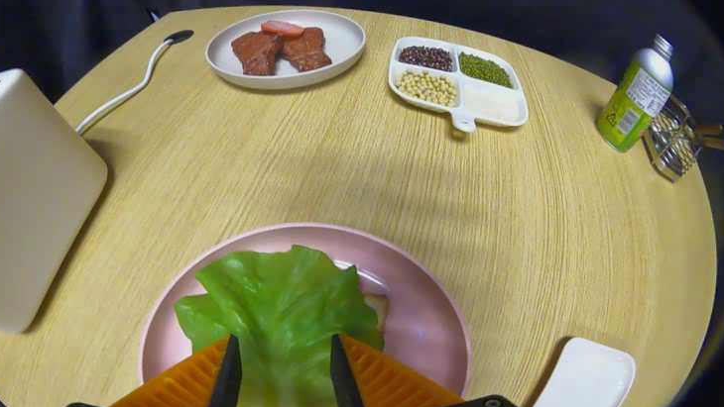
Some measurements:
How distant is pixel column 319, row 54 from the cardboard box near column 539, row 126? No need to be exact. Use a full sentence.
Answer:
I can't tell, because I don't see any cardboard box.
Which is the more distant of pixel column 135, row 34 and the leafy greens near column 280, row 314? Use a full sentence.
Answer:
Of pixel column 135, row 34 and the leafy greens near column 280, row 314, the one farther from the camera is pixel column 135, row 34.
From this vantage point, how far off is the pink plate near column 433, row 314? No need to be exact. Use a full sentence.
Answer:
Relative to the camera, the pink plate near column 433, row 314 sits at a depth of 19 cm.
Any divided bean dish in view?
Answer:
Yep
